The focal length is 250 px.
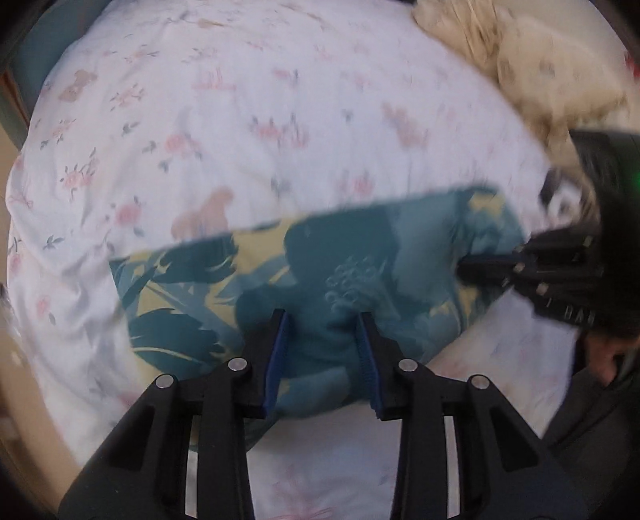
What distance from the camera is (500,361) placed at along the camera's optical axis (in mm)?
183

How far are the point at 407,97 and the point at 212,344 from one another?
0.34 m

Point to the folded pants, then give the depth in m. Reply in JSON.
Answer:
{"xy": [320, 272], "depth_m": 0.136}

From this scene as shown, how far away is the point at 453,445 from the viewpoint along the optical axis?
0.14 m

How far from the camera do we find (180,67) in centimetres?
18.5

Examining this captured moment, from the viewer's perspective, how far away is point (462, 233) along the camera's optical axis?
0.17 m

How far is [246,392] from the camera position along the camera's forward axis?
6.9 cm

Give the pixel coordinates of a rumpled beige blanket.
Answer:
[532,68]

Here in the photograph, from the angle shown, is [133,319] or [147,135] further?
[147,135]

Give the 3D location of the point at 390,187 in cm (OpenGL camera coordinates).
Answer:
(6.0, 6.0, -20.2)

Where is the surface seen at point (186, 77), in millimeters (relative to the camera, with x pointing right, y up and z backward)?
(-145, 194, -183)

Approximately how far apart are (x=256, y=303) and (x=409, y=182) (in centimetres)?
17.3

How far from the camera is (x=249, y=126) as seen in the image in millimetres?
183

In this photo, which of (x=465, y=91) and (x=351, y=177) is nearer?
(x=351, y=177)

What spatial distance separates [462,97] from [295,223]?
1.350 ft

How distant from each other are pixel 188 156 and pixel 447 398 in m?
0.21

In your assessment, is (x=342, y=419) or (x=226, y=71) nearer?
(x=342, y=419)

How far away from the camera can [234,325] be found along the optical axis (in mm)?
118

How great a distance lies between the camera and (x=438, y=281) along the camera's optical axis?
15.4 centimetres
